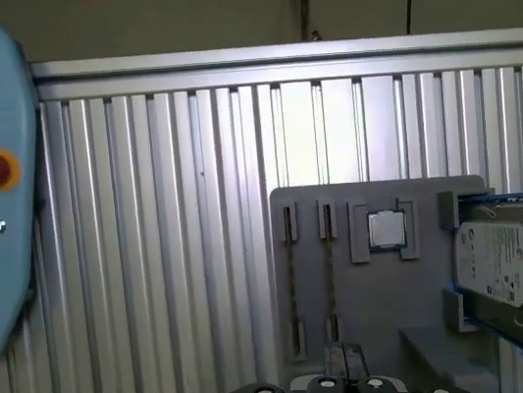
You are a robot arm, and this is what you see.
Does a 0.88 inches opening suffice to grasp the square silver processor chip located at column 387, row 224 across its width? True or false?
False.
What's the depth of the hard drive in this frame? Spell it out.
Ten inches.
What depth would a depth sensor at the camera report for the square silver processor chip located at column 387, row 224? Spell it out.
Fourteen inches.
Distance of the grey parts holder located at column 363, row 249 from the lens? Spell it out.
Fourteen inches.
